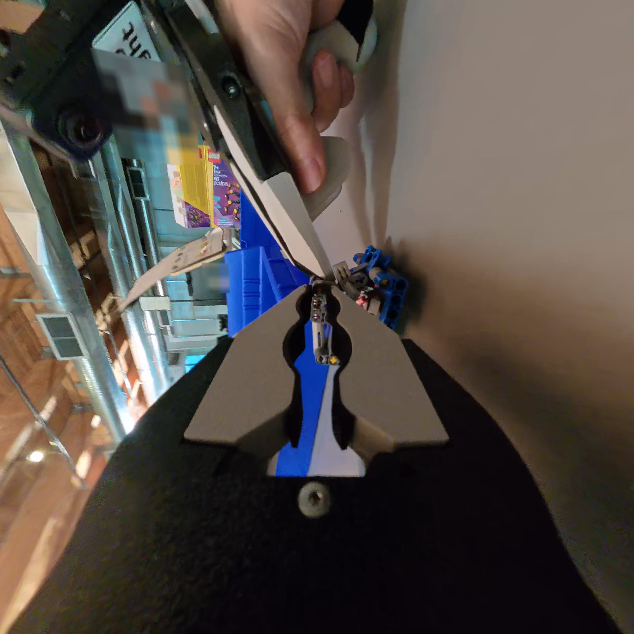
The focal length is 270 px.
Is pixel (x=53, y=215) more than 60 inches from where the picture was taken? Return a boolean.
True
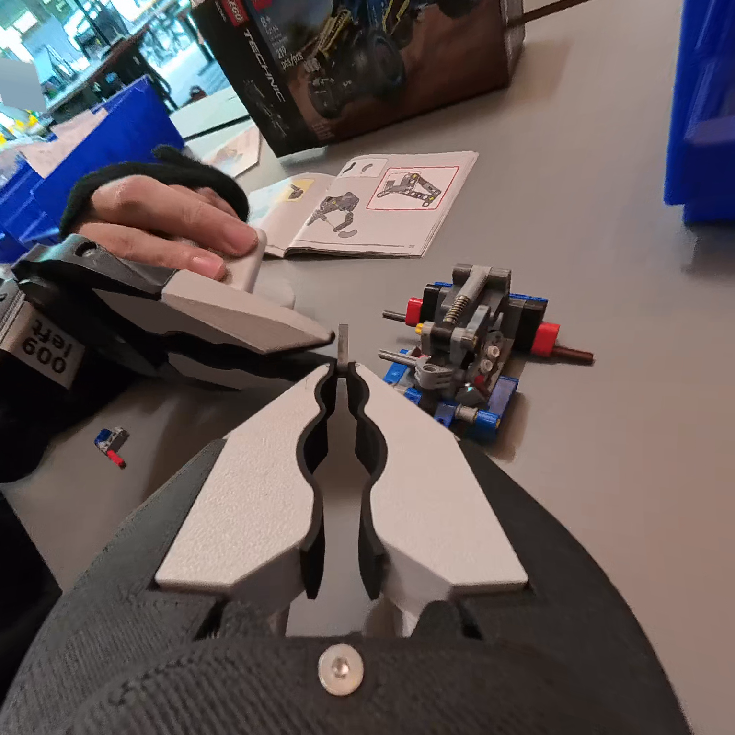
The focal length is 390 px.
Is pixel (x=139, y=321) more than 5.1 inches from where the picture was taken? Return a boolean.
True
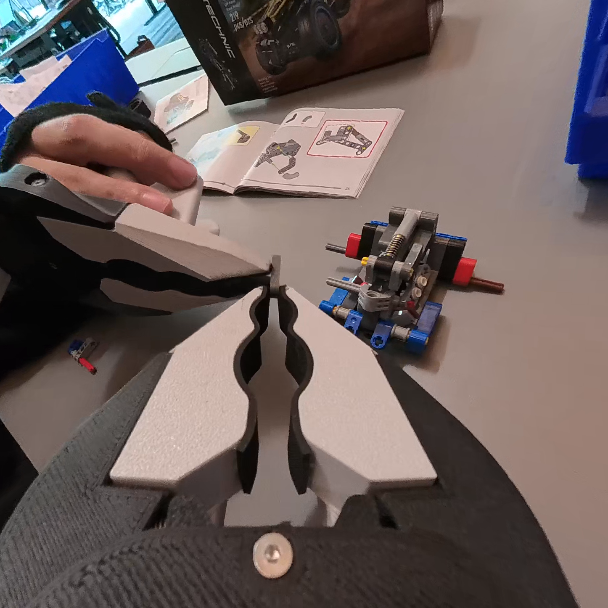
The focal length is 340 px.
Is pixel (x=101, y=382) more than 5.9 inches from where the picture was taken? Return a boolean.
True
